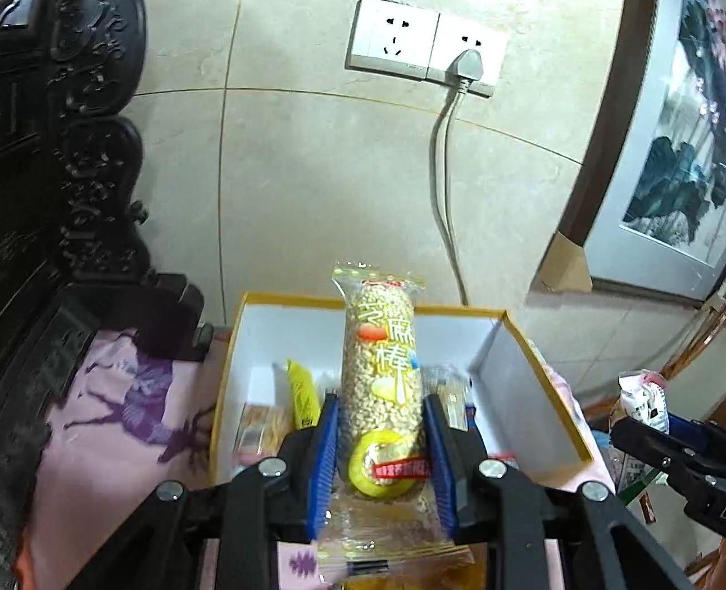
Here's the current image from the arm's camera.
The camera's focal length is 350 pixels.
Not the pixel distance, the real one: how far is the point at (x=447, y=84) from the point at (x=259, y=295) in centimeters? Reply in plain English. The point at (x=259, y=295) lies at a distance from the point at (x=447, y=84) of about 31.6cm.
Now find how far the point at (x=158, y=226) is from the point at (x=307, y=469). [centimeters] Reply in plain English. A string stretched from the point at (x=307, y=469) to the point at (x=158, y=226) would measure 42.2cm.
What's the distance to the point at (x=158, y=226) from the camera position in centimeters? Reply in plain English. From the look of it, the point at (x=158, y=226) is 38.8cm from the camera.
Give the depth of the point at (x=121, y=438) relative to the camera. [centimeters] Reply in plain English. The depth at the point at (x=121, y=438) is 29.6cm.
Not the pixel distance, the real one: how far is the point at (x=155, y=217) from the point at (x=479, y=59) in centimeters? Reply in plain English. The distance of the point at (x=155, y=217) from the point at (x=479, y=59) is about 42.9cm.
